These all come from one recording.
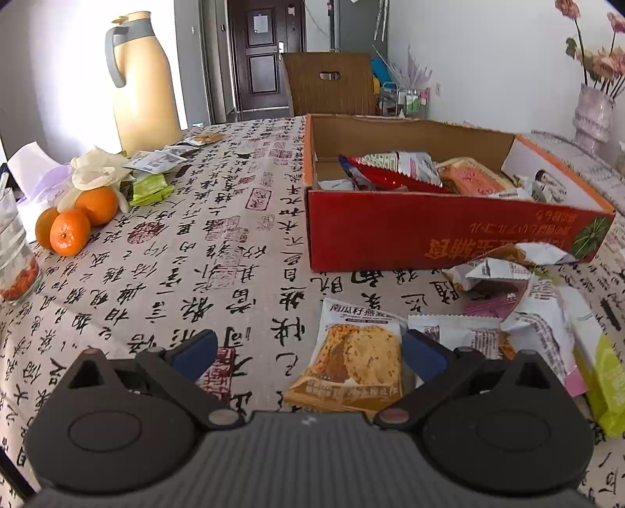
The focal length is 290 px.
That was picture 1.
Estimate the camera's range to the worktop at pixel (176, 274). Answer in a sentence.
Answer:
The worktop at pixel (176, 274) appears at a camera distance of 22.7 centimetres.
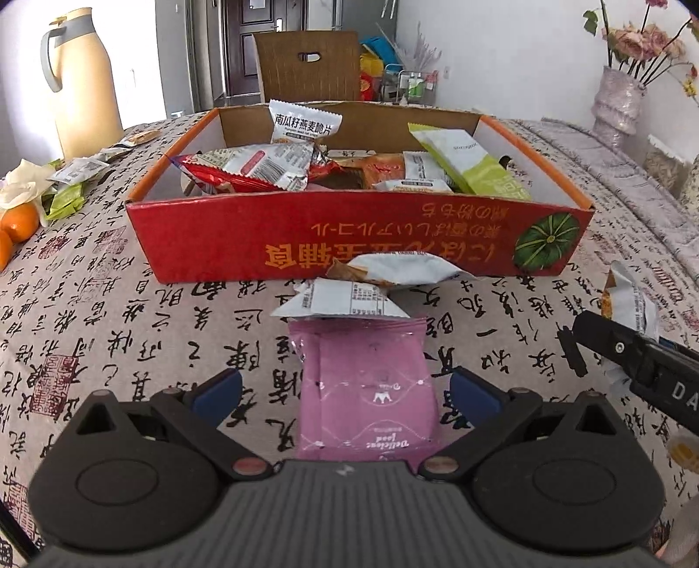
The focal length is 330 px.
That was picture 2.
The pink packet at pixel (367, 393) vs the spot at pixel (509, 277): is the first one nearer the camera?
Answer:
Yes.
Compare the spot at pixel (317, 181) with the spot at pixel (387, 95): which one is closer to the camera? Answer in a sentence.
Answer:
Of the spot at pixel (317, 181) and the spot at pixel (387, 95), the one in front from the camera's view is the spot at pixel (317, 181).
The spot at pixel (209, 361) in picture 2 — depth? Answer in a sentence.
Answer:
Looking through the camera, the spot at pixel (209, 361) in picture 2 is about 17.3 centimetres away.
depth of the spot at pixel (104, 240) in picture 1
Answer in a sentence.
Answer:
The camera sees the spot at pixel (104, 240) in picture 1 at a depth of 27.1 centimetres.
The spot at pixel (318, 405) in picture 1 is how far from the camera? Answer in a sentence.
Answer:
The distance from the camera to the spot at pixel (318, 405) in picture 1 comes out to 13.5 centimetres.
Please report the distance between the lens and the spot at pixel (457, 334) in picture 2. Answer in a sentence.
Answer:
The spot at pixel (457, 334) in picture 2 sits 19.5 centimetres from the camera.
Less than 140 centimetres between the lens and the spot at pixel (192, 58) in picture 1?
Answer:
No.
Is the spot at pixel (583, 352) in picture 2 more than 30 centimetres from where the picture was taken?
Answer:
No.
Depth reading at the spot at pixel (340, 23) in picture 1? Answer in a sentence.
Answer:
From the lens, the spot at pixel (340, 23) in picture 1 is about 219.4 centimetres away.
